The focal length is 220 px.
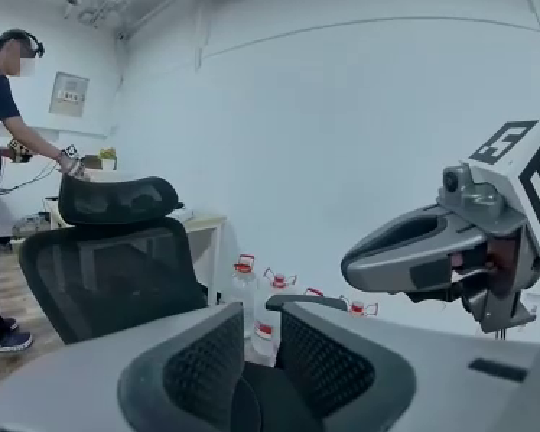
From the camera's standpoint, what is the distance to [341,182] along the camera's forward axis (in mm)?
1191

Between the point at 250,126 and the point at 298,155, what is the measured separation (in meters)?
0.427

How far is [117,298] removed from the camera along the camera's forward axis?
481mm

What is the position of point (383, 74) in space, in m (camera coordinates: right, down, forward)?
(0.655, -0.786, 1.016)

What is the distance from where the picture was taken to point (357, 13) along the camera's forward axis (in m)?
1.013

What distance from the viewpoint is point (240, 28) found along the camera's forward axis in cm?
141.9

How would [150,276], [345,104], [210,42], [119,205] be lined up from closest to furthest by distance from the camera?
[119,205] → [150,276] → [345,104] → [210,42]

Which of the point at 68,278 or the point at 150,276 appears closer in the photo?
the point at 68,278

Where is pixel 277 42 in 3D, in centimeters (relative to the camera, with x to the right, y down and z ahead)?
(7.4, -123.6, 128.5)

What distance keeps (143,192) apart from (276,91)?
1146 millimetres

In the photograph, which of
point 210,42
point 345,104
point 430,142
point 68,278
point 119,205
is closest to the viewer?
point 68,278

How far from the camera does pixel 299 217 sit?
1.322 meters

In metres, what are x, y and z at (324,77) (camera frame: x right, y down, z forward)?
(0.345, -0.848, 1.174)

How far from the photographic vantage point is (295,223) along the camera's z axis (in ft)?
4.379

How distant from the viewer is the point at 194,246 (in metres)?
1.825

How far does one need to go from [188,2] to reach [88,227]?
107.72 inches

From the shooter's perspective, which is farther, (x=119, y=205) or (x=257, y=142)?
(x=257, y=142)

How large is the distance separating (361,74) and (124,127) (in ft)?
8.785

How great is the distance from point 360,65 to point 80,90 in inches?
128.14

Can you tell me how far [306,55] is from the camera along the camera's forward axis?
120.5cm

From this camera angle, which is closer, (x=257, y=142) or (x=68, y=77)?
(x=257, y=142)

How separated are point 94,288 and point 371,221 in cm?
121.4

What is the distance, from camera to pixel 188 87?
5.626 ft
